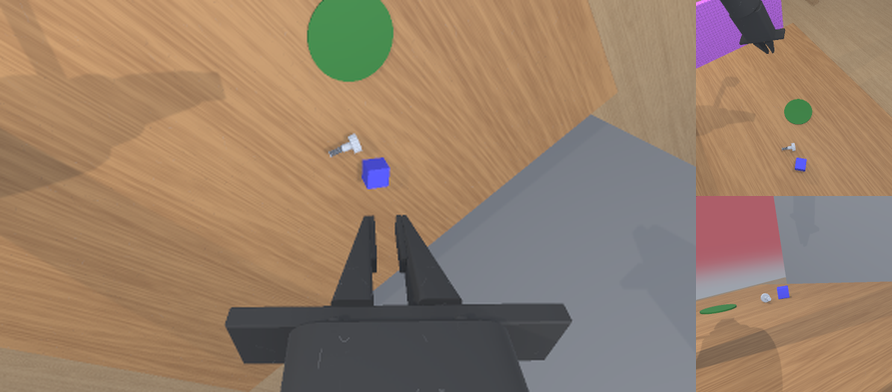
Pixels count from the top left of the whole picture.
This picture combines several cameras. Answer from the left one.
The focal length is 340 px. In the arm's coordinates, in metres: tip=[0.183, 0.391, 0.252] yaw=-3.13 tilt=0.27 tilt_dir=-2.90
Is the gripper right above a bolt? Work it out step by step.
Bolt: at (346, 145)
Spot straight below the gripper: (297, 46)
Offset right in the image ≈ 0.048 m
Offset up in the image ≈ -0.124 m
Image right, in the arm's axes = (cos(yaw), sin(yaw)) = (cos(-3.13), sin(-3.13)) = (-1.000, -0.012)
Image up, in the arm's axes = (-sin(yaw), cos(yaw)) = (0.012, -1.000)
Move = offset right × image right + offset up × image up = 0.048 × (-1.000, -0.012) + (-0.124) × (0.012, -1.000) = (-0.049, 0.123) m
Target = tip + move = (0.183, 0.391) + (-0.049, 0.123) = (0.134, 0.514) m
Length of the move = √((-0.049)² + 0.123²) = 0.132 m
Lined up (within 0.02 m)? 0.132 ≥ 0.02, so no
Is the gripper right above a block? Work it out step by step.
Block: at (376, 173)
Spot straight below the gripper: (297, 46)
Offset right in the image ≈ 0.082 m
Offset up in the image ≈ -0.163 m
Image right, in the arm's axes = (cos(yaw), sin(yaw)) = (cos(-3.13), sin(-3.13)) = (-1.000, -0.012)
Image up, in the arm's axes = (-sin(yaw), cos(yaw)) = (0.012, -1.000)
Move = offset right × image right + offset up × image up = 0.082 × (-1.000, -0.012) + (-0.163) × (0.012, -1.000) = (-0.084, 0.162) m
Target = tip + move = (0.183, 0.391) + (-0.084, 0.162) = (0.099, 0.553) m
Length of the move = √((-0.084)² + 0.162²) = 0.182 m
Lined up (within 0.02 m)? 0.182 ≥ 0.02, so no
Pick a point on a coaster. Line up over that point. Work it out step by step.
Coaster: at (350, 35)
Spot straight below the gripper: (297, 46)
Offset right in the image ≈ 0.058 m
Offset up in the image ≈ 0.007 m
Image right, in the arm's axes = (cos(yaw), sin(yaw)) = (cos(-3.13), sin(-3.13)) = (-1.000, -0.012)
Image up, in the arm's axes = (-sin(yaw), cos(yaw)) = (0.012, -1.000)
Move = offset right × image right + offset up × image up = 0.058 × (-1.000, -0.012) + 0.007 × (0.012, -1.000) = (-0.058, -0.008) m
Target = tip + move = (0.183, 0.391) + (-0.058, -0.008) = (0.125, 0.383) m
Length of the move = √((-0.058)² + (-0.008)²) = 0.059 m
Lined up before moving (within 0.02 m)? 0.059 ≥ 0.02, so no
